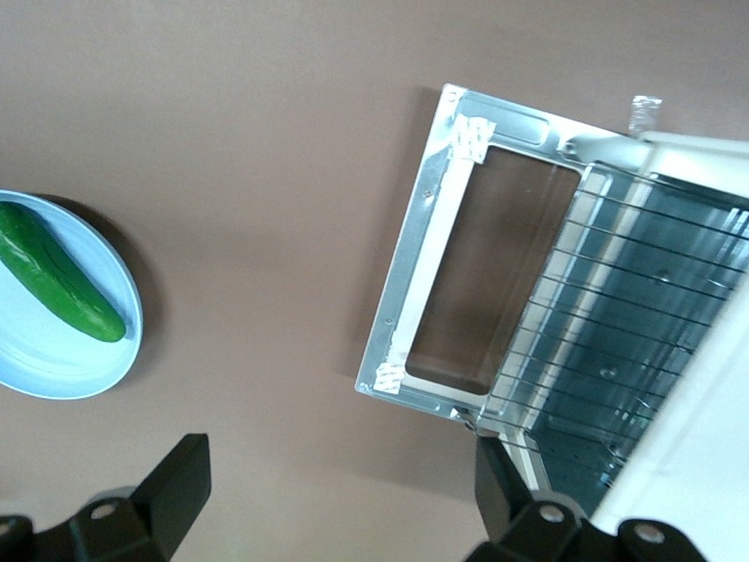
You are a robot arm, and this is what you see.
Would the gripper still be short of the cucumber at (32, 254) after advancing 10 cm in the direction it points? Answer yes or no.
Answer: Yes
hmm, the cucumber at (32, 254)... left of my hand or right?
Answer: Left
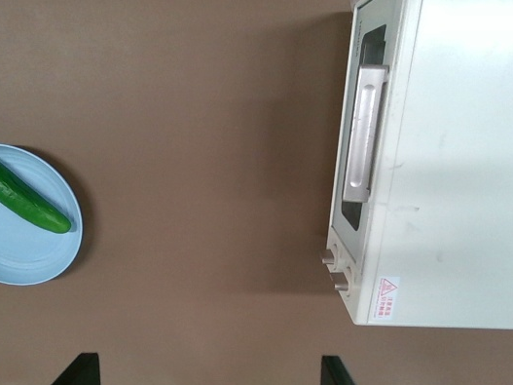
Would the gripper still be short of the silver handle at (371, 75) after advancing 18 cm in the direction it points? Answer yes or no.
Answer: Yes
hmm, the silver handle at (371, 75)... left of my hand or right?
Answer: Right
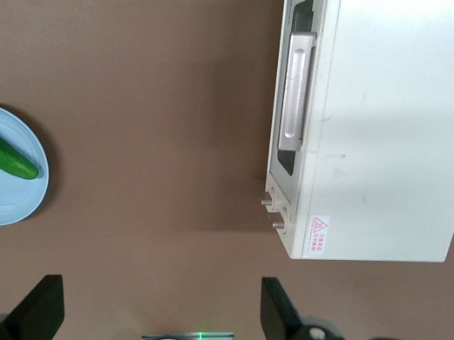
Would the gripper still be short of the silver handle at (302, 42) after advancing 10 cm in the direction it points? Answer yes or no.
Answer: Yes
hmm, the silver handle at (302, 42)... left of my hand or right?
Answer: Right
